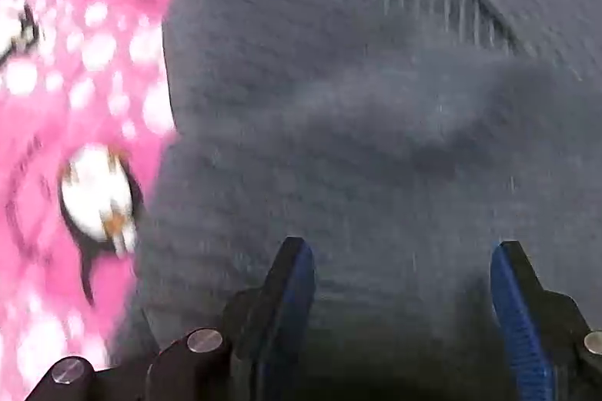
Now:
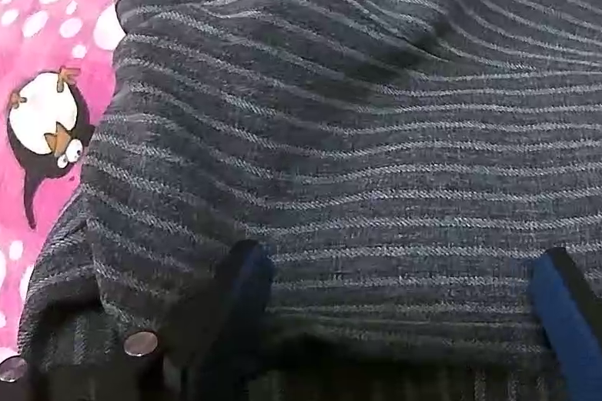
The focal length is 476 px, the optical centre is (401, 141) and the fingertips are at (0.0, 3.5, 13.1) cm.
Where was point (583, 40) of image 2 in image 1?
[598, 156]
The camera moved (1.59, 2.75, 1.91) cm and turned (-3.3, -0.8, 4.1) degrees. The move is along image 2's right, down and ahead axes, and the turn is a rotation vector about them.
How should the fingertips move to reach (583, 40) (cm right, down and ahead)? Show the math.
Same point in image 1: (598, 156)
Lens distortion: too large to triangulate
Depth ≈ 15.9 cm
Right of the camera ≈ 6.5 cm
Down from the camera ≈ -3.6 cm
Offset = (right, down, depth) − fingertips = (6.5, -3.6, 15.9) − (0.0, 3.5, 13.1) = (6.5, -7.1, 2.8) cm
Would the fingertips close on that exact spot? no
